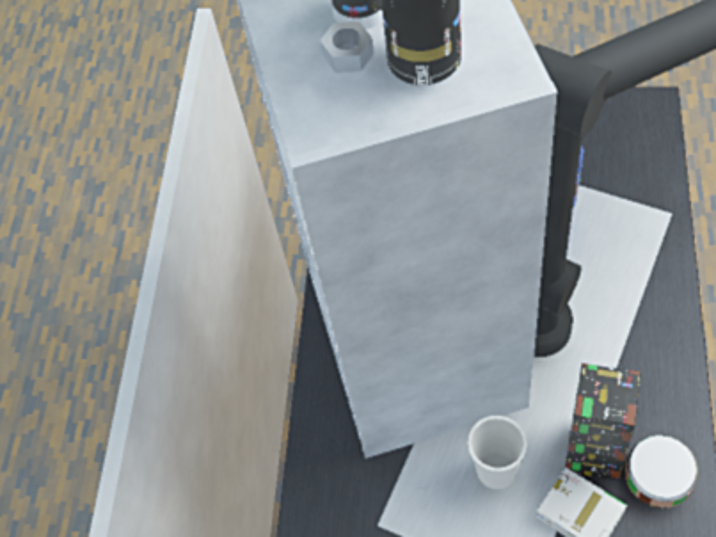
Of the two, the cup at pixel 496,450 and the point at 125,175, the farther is the point at 125,175.
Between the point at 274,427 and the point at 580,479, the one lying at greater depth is the point at 274,427.
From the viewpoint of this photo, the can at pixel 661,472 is 1.37 metres away.
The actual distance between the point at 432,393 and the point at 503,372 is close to 0.09 metres.
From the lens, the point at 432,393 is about 1.34 metres away.
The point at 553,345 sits 1.47 metres from the camera.
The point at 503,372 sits 1.34 metres from the camera.
